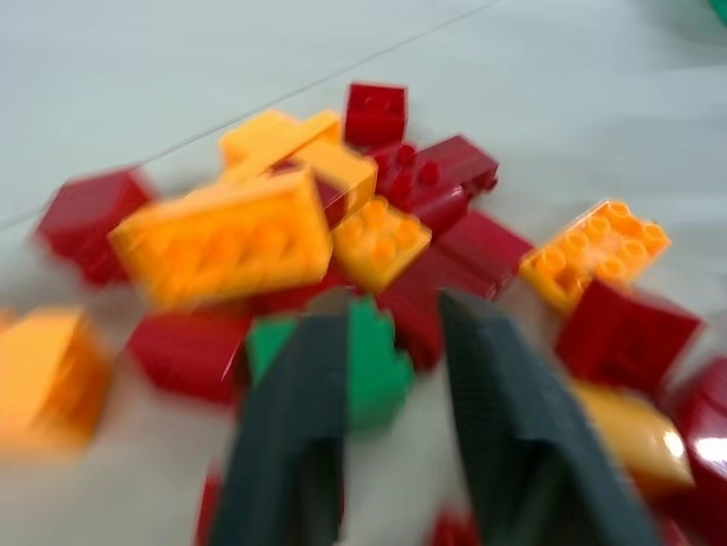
(1) Compute the depth of point [393, 107] in camera coordinates. No need to be exact. Write numbers in words.
Solution: Two hundred twenty-five millimetres
(2) What distance is point [166, 402] from the camera at? No need to be exact. Write numbers in words.
Solution: One hundred forty-one millimetres
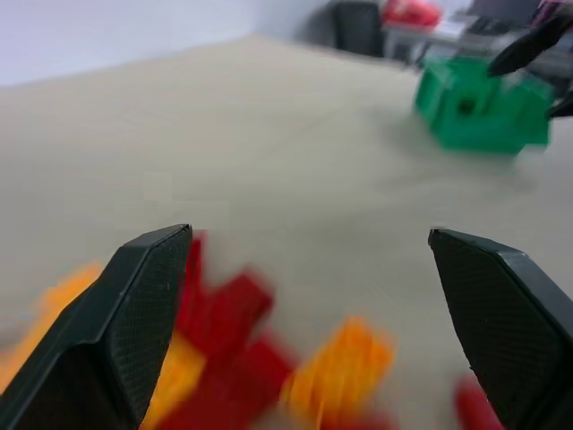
(3) Compute the depth of point [280, 382] in camera coordinates. No need to be exact. Write numbers in words.
Solution: One hundred sixty-seven millimetres
(4) What distance is point [190, 324] from the camera at? No need to be exact. Write numbers in words.
Solution: One hundred eighty-one millimetres
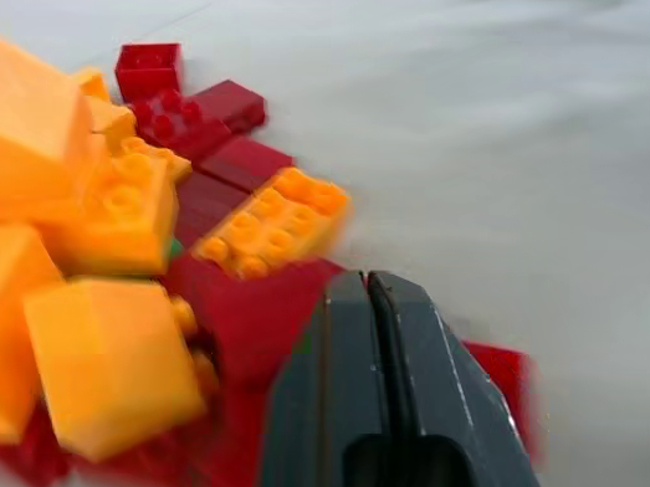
(5) Compute the depth of point [158, 419] in camera coordinates. No need to be exact. Write numbers in words.
Solution: One hundred seven millimetres
(6) What distance is point [47, 123] from the camera at? No need to be exact. Write numbers in words.
Solution: One hundred seventeen millimetres
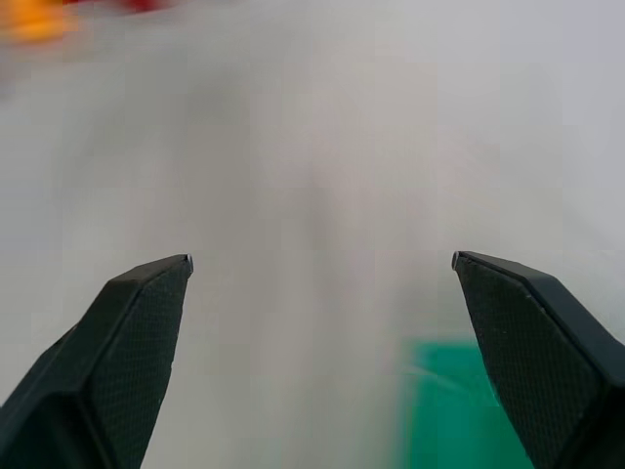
(7) Compute the depth of point [513, 360] in camera coordinates. No need to be exact. Write numbers in words.
Solution: Seventy-five millimetres
(8) What distance is point [182, 297] from the camera at? No need to be exact. Write numbers in words.
Solution: Ninety-seven millimetres
